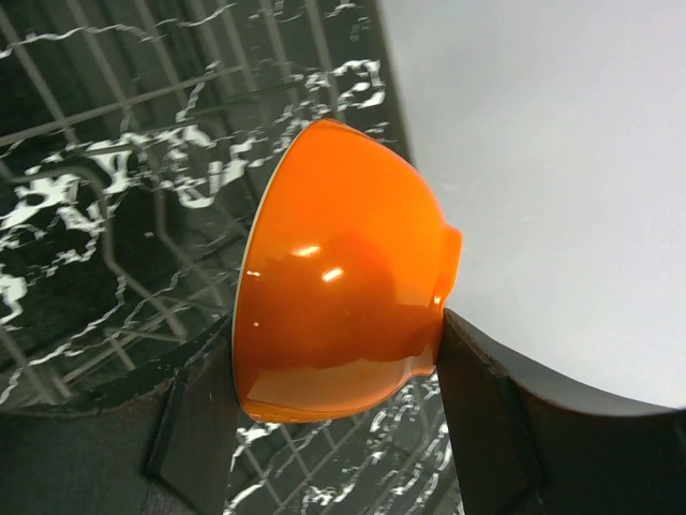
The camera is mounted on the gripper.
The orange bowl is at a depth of 11 cm.
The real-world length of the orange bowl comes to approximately 9 cm.
